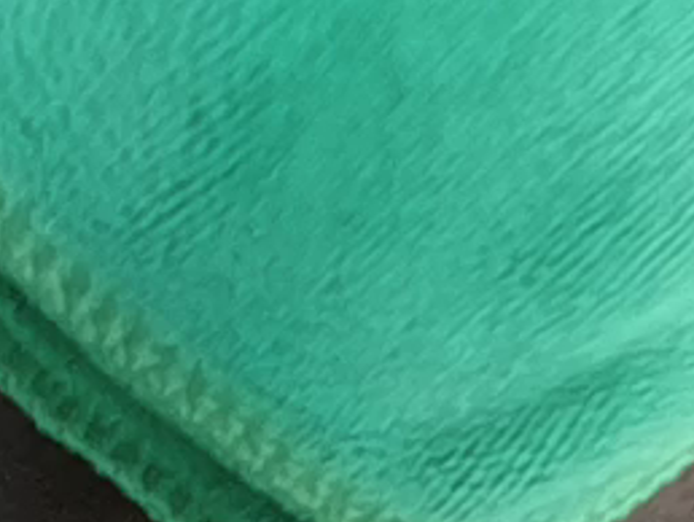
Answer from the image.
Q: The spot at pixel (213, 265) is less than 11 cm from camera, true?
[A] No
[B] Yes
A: B
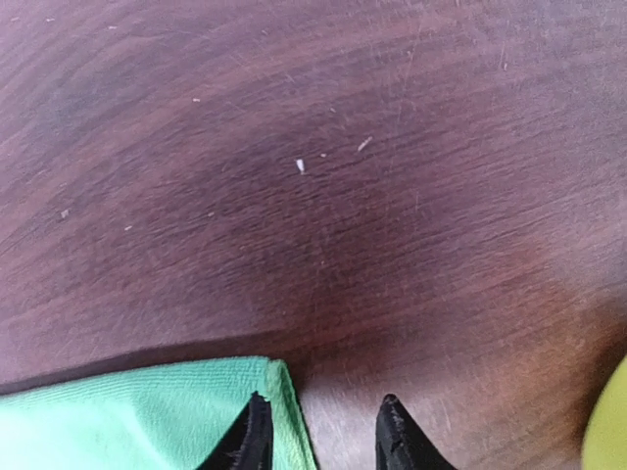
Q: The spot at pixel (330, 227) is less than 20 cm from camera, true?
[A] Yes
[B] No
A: A
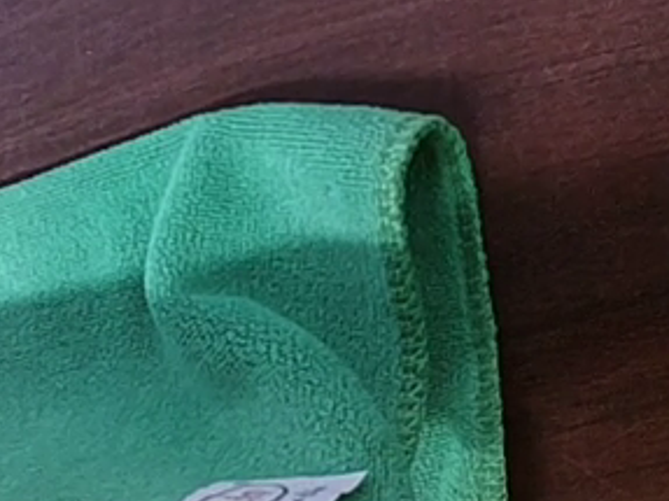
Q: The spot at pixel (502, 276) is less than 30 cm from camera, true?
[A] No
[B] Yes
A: B
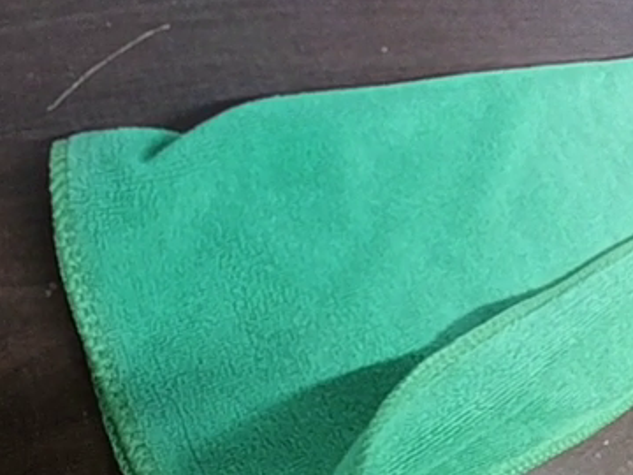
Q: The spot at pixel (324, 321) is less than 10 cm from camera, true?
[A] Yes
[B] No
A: B
